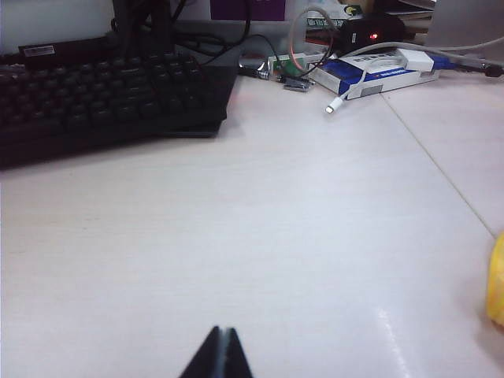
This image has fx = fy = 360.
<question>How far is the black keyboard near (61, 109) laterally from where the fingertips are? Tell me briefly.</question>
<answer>Looks like 19.4 cm left.</answer>
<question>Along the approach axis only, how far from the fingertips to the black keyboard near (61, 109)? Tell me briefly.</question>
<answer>29.3 cm ahead.</answer>
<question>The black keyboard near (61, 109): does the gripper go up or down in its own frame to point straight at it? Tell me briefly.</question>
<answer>Go down.</answer>
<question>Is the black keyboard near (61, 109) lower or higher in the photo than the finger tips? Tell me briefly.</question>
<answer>In the photo, the black keyboard near (61, 109) appears higher than the finger tips.</answer>
